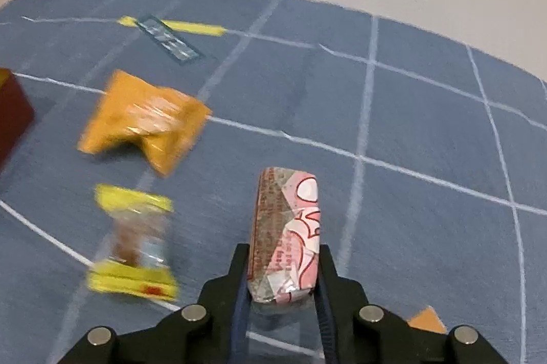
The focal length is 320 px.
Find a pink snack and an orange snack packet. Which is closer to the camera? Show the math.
Pink snack: pixel (282, 269), depth ≈ 9.7 cm
Orange snack packet: pixel (160, 119), depth ≈ 17.9 cm
Depths: 9.7 < 17.9
Answer: pink snack
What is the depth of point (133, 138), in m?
0.179
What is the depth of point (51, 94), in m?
0.229
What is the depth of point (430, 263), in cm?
15.9
